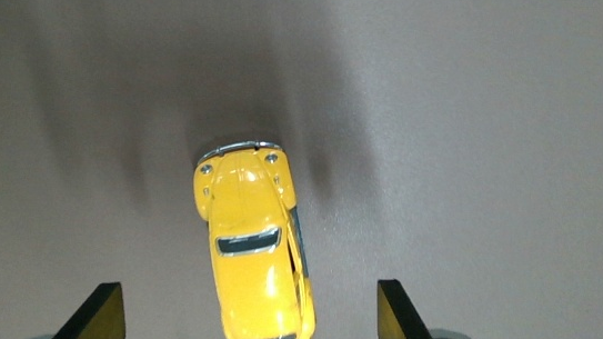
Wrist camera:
**Give me the in-plane correction for aiming the gripper at the car at (250, 253). Measure in centimetres.**
0.1 centimeters to the left, then 0.7 centimeters up

**Find the distance between the car at (250, 253) and the camera. Measure in centimetres.**
17.6 centimeters

